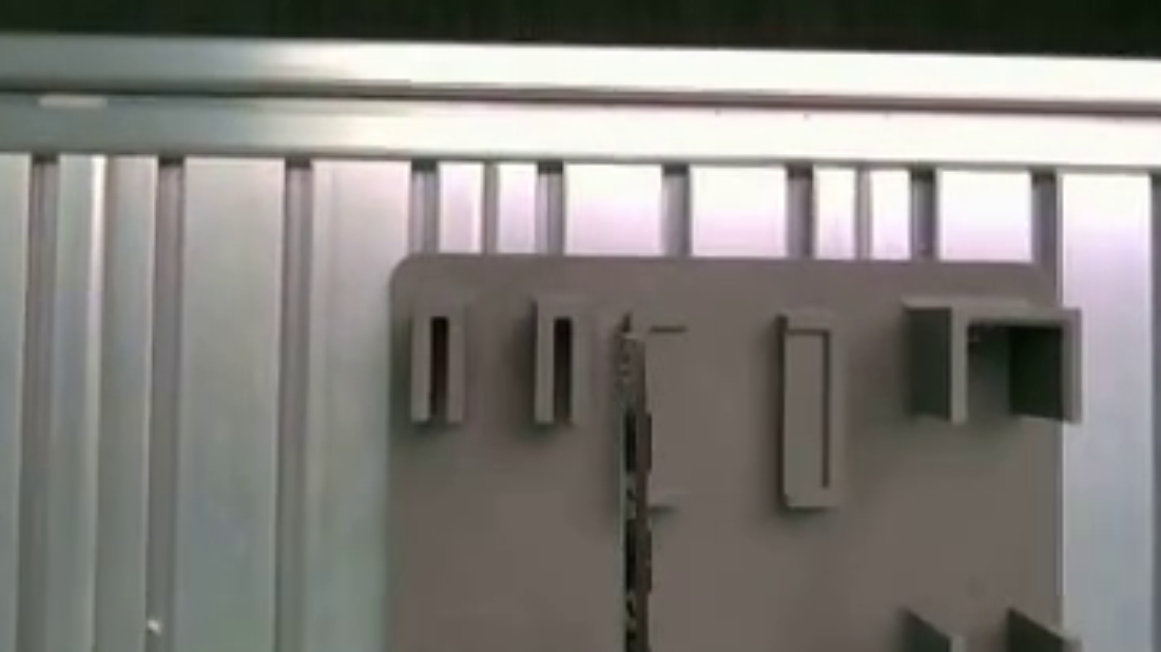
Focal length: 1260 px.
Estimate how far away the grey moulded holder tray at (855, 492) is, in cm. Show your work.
True size ≈ 20.8 cm
Edge pixels: (390, 576), (1058, 576)
Apparent size = 1058 − 390 = 668 px
Depth = focal length × true size / apparent size = 1260 × 20.8 / 668 = 39.2 cm
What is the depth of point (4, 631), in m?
0.38
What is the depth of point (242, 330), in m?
0.39
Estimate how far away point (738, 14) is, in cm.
122.5
